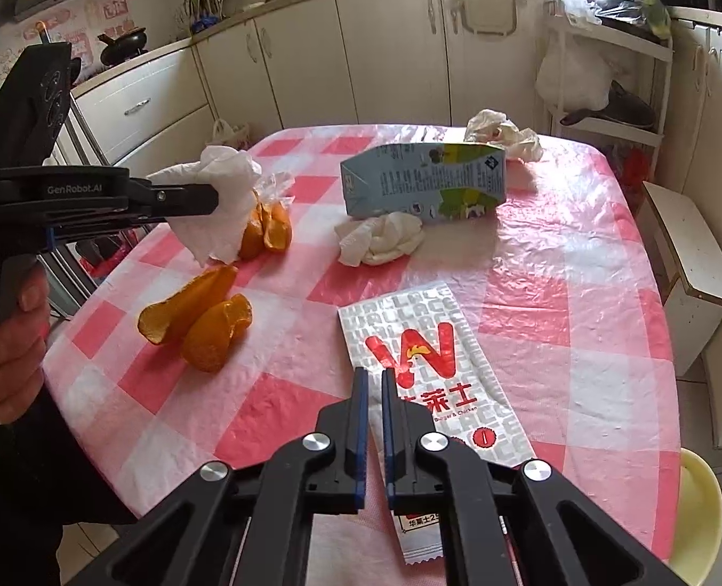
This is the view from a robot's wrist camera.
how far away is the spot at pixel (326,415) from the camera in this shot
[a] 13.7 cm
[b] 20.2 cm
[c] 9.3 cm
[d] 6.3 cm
c
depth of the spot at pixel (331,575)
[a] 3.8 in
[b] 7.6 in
a
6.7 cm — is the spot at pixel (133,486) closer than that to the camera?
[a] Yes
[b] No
b
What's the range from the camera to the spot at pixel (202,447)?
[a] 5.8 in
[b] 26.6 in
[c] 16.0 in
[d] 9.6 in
a
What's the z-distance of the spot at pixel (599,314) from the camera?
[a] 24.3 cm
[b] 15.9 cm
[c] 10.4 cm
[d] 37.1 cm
b
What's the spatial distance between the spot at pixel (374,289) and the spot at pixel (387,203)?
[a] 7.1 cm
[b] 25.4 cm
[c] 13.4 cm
a
